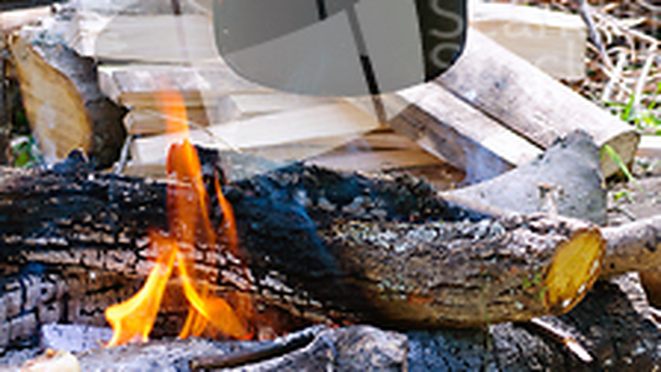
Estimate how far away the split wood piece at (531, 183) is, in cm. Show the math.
Opposite edges: (446, 196), (606, 217)
True size: about 37.4 cm
Size in the image = sqrt((606 - 446)^2 + (217 - 196)^2) = 161 px
Focal length: about 1350 px
Distance = focal length * true size / size in the image = 1350 * 37.4 / 161 = 313.6 cm
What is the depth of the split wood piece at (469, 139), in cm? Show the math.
Opposite edges: (381, 98), (537, 156)
True size: about 43.5 cm
Size in the image = sqrt((537 - 381)^2 + (156 - 98)^2) = 166 px
Distance = focal length * true size / size in the image = 1350 * 43.5 / 166 = 353.8 cm
